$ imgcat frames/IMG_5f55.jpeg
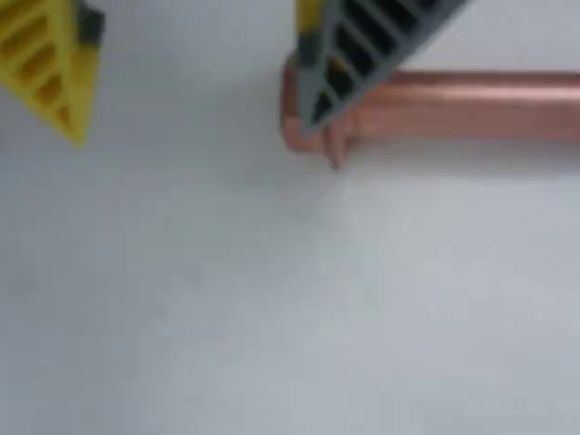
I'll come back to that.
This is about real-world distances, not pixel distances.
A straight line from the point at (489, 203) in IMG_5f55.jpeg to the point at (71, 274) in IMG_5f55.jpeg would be 16.4 cm long.
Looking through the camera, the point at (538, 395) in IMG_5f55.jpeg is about 16.5 cm away.
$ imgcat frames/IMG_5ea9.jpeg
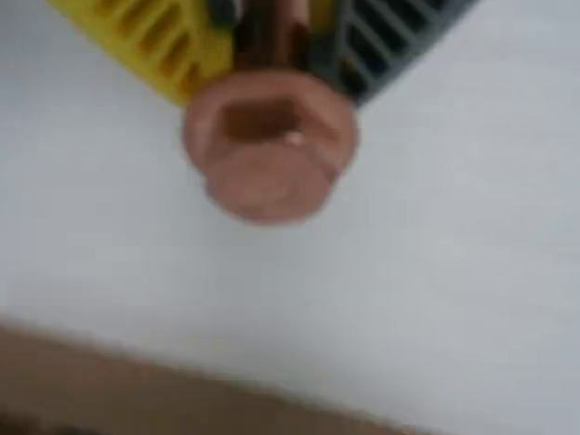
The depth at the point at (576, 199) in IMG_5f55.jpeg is 17.3 cm.
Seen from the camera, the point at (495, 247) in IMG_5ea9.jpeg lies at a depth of 24.4 cm.
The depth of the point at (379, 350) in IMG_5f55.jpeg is 16.2 cm.
